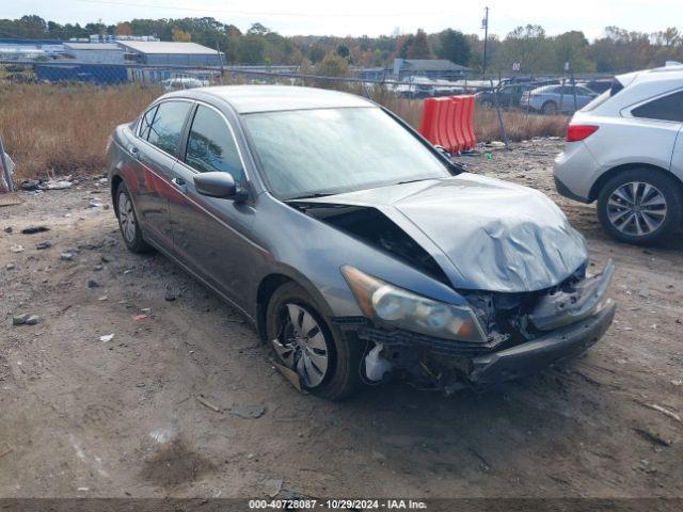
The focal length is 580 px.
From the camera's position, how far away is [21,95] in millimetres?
11453

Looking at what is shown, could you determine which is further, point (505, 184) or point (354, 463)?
point (505, 184)

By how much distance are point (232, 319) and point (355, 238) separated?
1758mm

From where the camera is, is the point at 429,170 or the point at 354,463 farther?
the point at 429,170

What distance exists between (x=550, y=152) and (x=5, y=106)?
1147cm

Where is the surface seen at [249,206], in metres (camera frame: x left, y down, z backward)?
(0.60, -0.32, -3.79)

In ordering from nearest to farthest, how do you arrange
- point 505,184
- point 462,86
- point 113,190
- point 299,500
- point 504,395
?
point 299,500, point 504,395, point 505,184, point 113,190, point 462,86

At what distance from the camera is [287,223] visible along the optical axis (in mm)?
3518

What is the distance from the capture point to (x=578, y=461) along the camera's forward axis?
10.1ft

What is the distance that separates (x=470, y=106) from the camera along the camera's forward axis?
43.2 feet

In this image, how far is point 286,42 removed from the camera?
5925 cm

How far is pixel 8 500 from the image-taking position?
278 cm

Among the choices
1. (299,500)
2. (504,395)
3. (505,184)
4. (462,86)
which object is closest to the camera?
(299,500)

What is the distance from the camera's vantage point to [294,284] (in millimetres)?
3438

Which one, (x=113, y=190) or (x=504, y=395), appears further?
(x=113, y=190)

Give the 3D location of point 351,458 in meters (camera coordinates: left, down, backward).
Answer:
(-0.05, 1.07, -3.08)

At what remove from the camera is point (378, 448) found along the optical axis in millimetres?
3143

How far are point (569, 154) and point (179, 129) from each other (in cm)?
443

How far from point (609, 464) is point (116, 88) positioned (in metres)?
12.3

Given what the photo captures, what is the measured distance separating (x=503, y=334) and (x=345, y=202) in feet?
3.97

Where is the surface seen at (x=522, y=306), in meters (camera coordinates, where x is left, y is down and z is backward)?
(-1.00, 0.28, -3.21)

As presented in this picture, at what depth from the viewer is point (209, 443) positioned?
321cm

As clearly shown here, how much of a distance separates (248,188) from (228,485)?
184 centimetres
